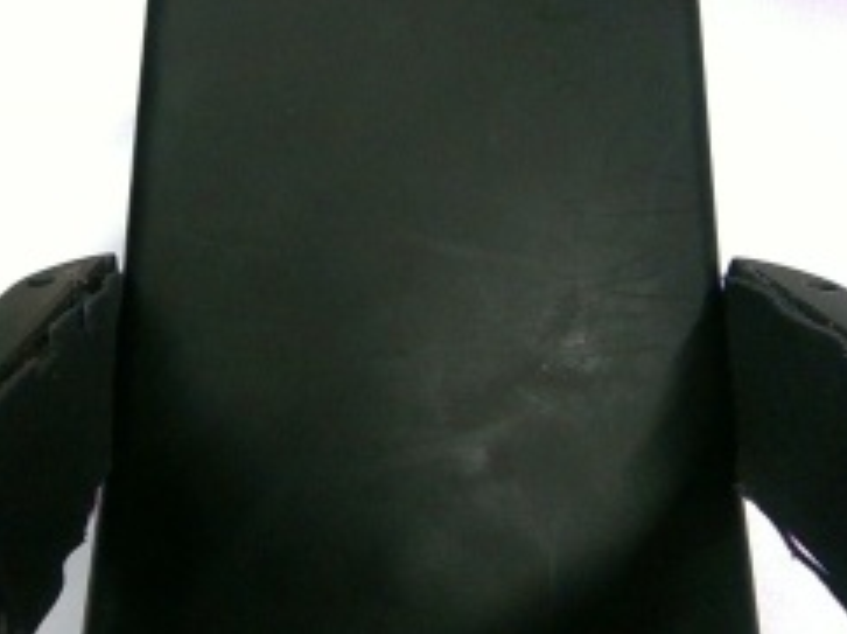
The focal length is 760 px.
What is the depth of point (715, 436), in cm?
8.6
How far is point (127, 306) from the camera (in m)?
0.094
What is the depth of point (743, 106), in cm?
19.2
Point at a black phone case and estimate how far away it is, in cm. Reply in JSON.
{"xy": [421, 513], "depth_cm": 8.6}
